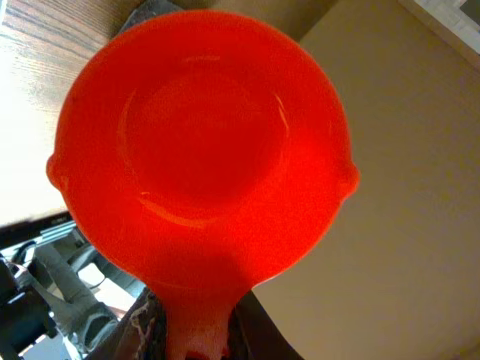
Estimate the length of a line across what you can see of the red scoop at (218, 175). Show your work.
Actual size ≈ 6.9 cm
Edge pixels: (122, 34), (283, 270)
Size in the image = √((283 − 122)² + (270 − 34)²) = 286 px
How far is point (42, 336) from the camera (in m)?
0.412
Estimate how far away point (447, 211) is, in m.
0.676
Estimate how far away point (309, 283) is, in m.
0.810
